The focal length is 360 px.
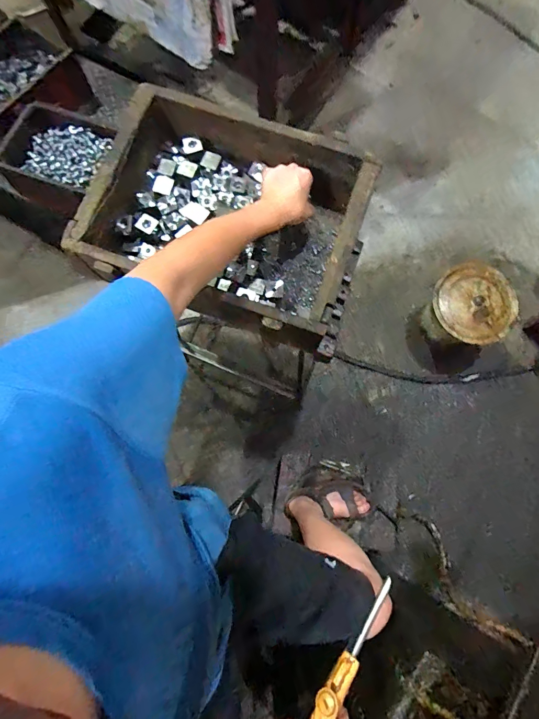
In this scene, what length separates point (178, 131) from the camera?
23.51 inches

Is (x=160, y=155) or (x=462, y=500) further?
(x=462, y=500)

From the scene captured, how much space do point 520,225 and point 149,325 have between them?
5.644 feet

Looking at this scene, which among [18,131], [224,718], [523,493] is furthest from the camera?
[523,493]

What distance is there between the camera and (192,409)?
4.190ft

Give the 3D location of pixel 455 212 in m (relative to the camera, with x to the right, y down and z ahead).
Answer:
(0.781, -0.616, 1.511)

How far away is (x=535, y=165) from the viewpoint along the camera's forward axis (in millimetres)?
1470

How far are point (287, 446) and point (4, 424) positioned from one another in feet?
3.515

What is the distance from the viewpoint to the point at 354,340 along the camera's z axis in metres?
1.360

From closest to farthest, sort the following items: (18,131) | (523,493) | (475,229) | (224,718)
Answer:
(224,718) → (18,131) → (523,493) → (475,229)

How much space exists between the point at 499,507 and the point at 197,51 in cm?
185.5

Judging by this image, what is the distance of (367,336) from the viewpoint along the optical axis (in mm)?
1369

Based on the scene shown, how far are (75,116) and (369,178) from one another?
1044mm

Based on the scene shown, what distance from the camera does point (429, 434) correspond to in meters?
1.306

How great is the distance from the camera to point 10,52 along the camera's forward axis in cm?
115.2

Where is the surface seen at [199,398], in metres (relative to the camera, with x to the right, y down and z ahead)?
(-0.248, 0.138, 1.275)

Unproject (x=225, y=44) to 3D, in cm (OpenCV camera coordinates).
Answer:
(-13.8, -99.7, 114.0)

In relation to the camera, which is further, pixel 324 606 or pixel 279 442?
pixel 279 442

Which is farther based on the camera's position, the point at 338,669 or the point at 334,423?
the point at 334,423

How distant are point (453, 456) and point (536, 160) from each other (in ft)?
4.065

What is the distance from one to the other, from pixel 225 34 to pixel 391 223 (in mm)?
827

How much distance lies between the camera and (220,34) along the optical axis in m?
1.121

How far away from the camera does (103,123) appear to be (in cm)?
110.5
